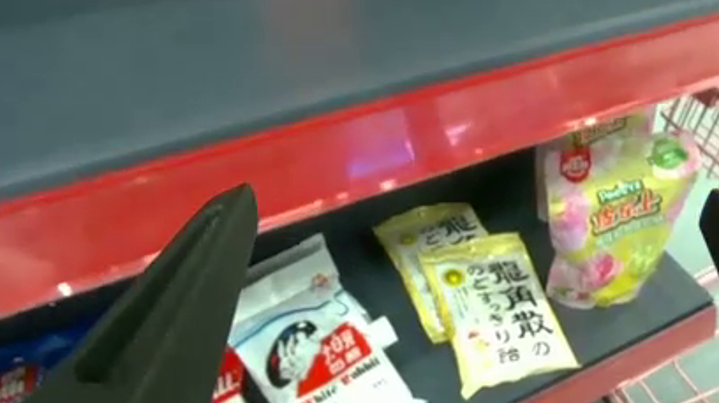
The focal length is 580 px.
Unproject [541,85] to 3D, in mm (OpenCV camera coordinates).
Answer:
(89, -57, 277)

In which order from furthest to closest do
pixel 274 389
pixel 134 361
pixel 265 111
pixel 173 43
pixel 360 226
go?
pixel 360 226 → pixel 274 389 → pixel 173 43 → pixel 265 111 → pixel 134 361

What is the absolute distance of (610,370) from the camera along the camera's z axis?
614mm

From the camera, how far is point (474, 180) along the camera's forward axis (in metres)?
0.77

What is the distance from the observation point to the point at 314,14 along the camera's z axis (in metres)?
0.32

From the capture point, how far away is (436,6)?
31.9cm

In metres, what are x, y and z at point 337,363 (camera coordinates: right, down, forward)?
(-0.021, 0.165, 0.586)

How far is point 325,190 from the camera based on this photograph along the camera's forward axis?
261 millimetres

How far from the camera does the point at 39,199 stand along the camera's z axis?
0.772ft

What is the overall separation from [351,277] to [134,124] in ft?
1.57

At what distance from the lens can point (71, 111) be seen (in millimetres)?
270

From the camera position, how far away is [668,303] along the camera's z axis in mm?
645

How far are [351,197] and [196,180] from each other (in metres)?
0.07

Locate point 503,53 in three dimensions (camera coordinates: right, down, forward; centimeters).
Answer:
(6.9, -7.0, 27.3)

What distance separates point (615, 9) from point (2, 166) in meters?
0.29

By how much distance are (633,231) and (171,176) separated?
51.7cm

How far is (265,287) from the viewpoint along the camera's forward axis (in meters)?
0.64

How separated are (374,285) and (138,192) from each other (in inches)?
18.89

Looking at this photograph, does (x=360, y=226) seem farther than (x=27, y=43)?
Yes

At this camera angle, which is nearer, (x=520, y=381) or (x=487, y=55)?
(x=487, y=55)

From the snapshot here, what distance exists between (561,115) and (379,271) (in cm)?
45.5

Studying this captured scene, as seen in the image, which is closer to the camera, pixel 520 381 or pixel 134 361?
pixel 134 361

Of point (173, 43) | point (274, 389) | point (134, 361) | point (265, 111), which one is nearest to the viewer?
point (134, 361)
